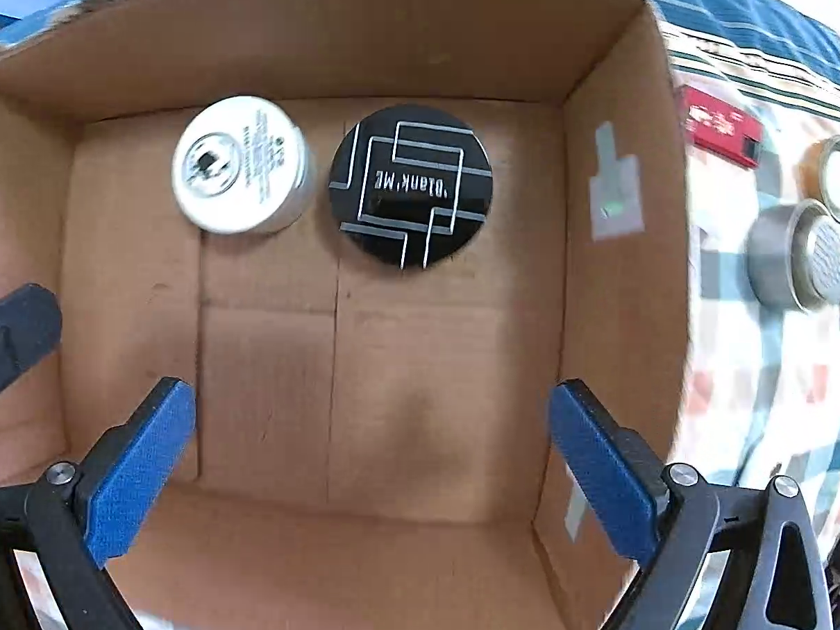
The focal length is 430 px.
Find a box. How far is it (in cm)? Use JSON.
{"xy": [624, 177], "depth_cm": 14.3}
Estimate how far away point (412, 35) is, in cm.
16.0
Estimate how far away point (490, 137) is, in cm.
21.2
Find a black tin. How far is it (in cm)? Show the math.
Pixel: (410, 185)
Opposite edges: (340, 144), (482, 226)
Size in the image = √((482 − 340)² + (226 − 144)²) = 164 px
Real size ≈ 7.4 cm
Distance = focal length × real size ÷ size in the image = 430 × 7.4 ÷ 164 = 19.4 cm
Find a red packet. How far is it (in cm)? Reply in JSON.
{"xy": [721, 125], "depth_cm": 18.9}
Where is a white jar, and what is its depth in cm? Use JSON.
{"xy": [242, 163], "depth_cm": 19.1}
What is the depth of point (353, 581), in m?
0.158
